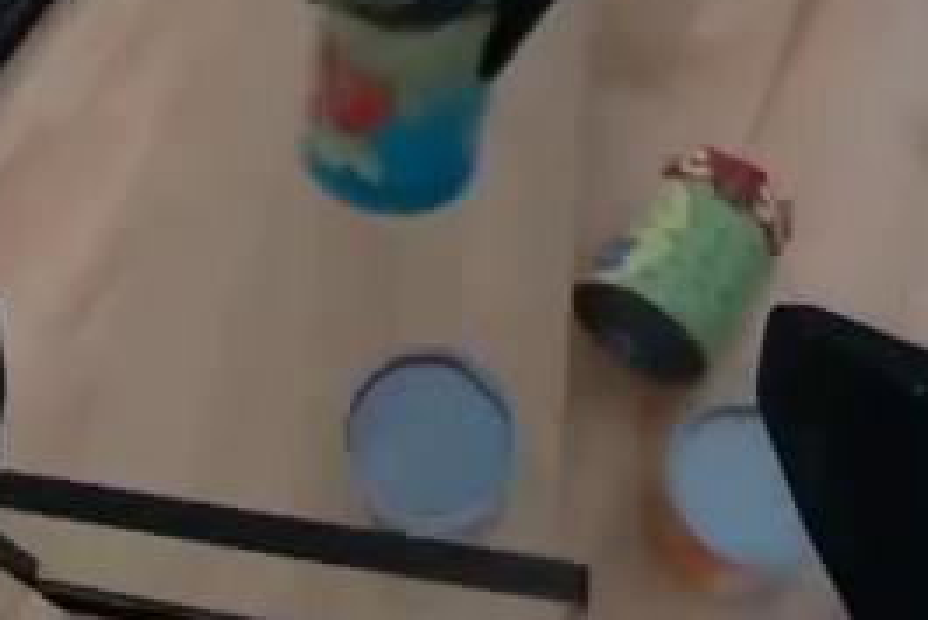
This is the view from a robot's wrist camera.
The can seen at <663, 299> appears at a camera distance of 468 mm.
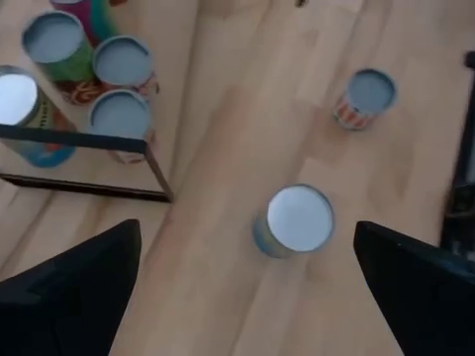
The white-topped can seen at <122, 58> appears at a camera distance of 352 mm.
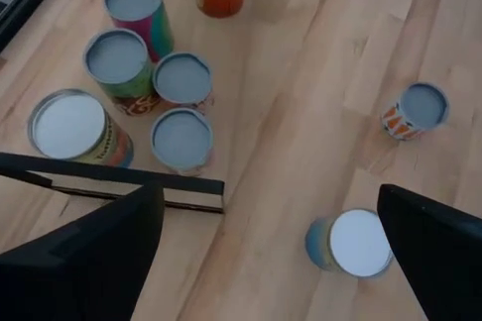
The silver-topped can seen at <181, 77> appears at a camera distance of 353 mm.
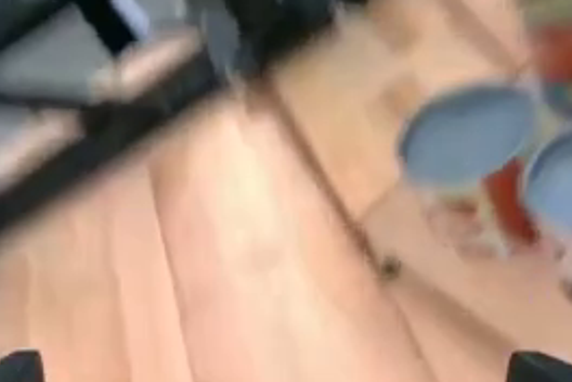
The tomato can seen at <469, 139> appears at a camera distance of 329 mm.
